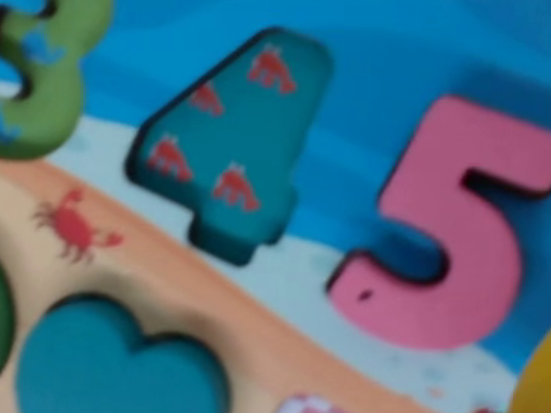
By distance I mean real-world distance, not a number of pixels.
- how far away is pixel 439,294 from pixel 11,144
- Approximately 0.082 metres.
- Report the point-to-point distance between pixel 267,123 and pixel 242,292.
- Approximately 0.030 metres.
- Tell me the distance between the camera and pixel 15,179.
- Approximately 0.168 metres.
